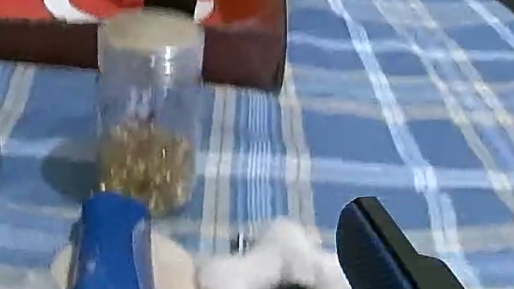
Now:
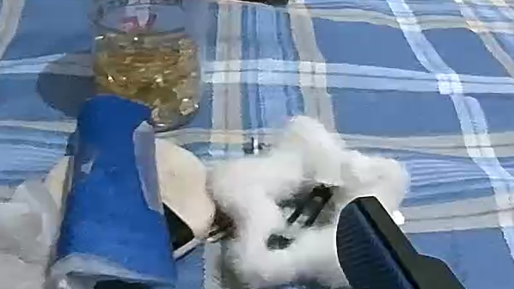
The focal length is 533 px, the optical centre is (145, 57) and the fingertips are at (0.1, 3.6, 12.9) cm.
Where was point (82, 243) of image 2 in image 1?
out of view
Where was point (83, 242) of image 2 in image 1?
out of view
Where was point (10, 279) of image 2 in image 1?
out of view
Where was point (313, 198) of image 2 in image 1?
out of view
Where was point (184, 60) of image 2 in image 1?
[180, 155]
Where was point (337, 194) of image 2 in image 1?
out of view
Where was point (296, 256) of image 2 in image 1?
out of view
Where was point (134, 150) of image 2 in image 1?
[133, 250]
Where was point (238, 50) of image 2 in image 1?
[230, 141]
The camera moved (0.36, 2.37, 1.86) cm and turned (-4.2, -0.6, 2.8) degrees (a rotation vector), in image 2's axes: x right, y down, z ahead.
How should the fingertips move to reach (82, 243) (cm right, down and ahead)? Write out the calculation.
Match in image 1: out of view, so can't triangulate
Depth: about 12.3 cm
Right of the camera: about -1.5 cm
Down from the camera: about 4.5 cm
Offset = (right, down, depth) - fingertips = (-1.5, 4.5, 12.3) - (0.1, 3.6, 12.9) = (-1.6, 0.9, -0.6) cm
If I closed now, would that point be between the fingertips? yes
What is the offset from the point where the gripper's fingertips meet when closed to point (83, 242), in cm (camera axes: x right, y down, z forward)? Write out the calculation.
Match in image 1: out of view, so can't triangulate
Depth: about 12.3 cm
Right of the camera: about -1.5 cm
Down from the camera: about 4.5 cm
Offset = (right, down, depth) - fingertips = (-1.5, 4.5, 12.3) - (0.1, 3.6, 12.9) = (-1.6, 0.9, -0.6) cm
If I closed now, would that point be between the fingertips? yes
